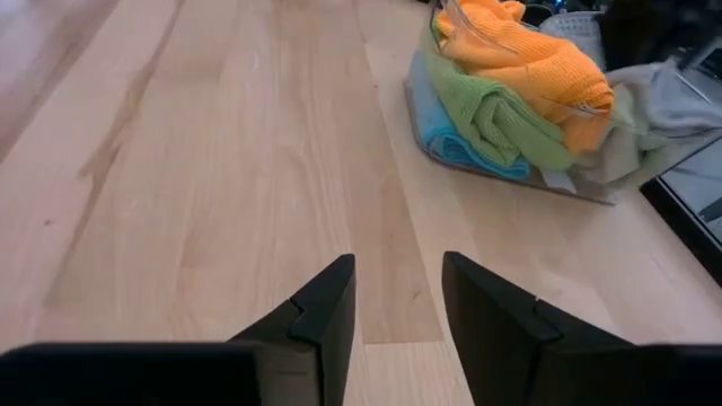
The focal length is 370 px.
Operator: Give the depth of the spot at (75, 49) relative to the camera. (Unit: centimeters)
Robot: That's 26 cm.
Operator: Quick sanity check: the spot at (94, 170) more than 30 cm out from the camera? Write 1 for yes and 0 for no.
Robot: 0
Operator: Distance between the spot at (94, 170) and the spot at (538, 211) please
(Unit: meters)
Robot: Looks like 0.32 m.
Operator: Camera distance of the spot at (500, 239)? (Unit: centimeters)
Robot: Maybe 27 cm.
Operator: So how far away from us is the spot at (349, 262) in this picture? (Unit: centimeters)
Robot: That's 10 cm.
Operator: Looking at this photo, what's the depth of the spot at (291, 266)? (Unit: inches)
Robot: About 8 in.
